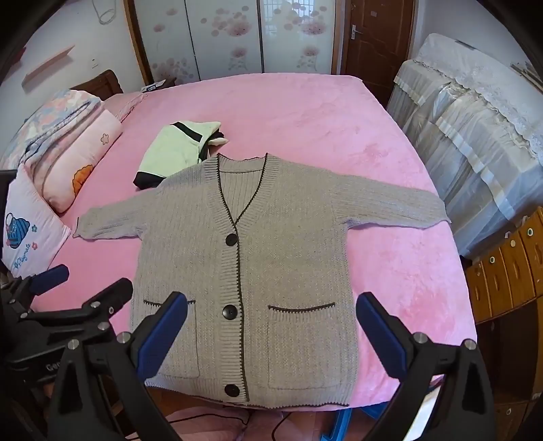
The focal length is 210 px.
<question>Camera-to-spot at pixel [332, 274] range? In cm, please.</question>
<answer>41.8</answer>
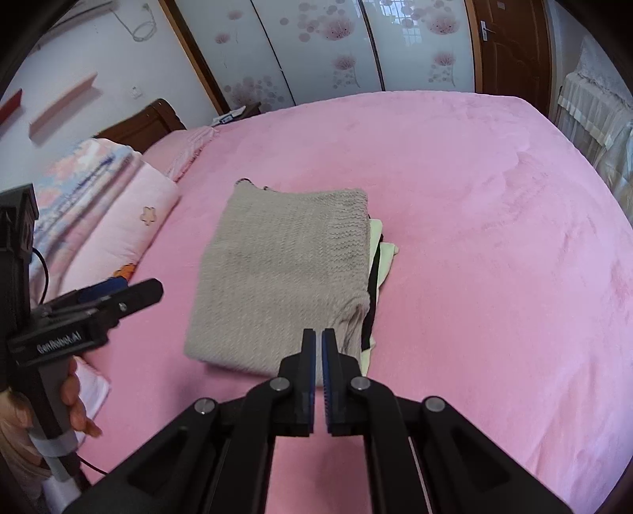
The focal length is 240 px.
<question>Camera-to-spot at pixel [182, 140] range? In cm, please.</question>
<answer>100.0</answer>
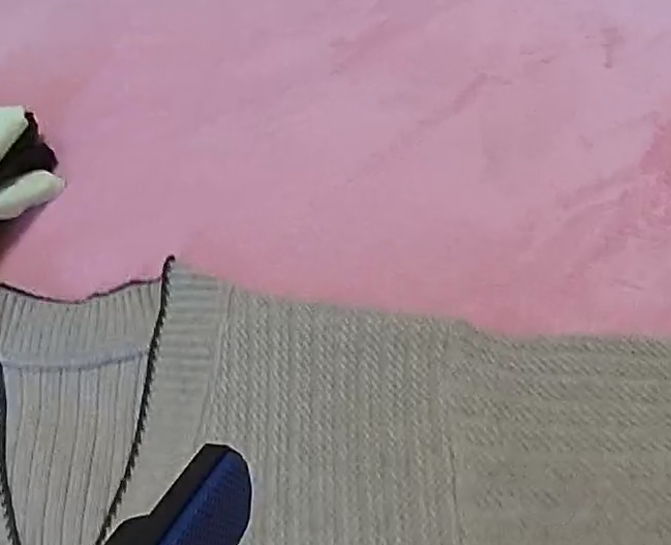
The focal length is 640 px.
<question>Camera-to-spot at pixel [574, 110] range? In cm, please.</question>
<answer>45.1</answer>
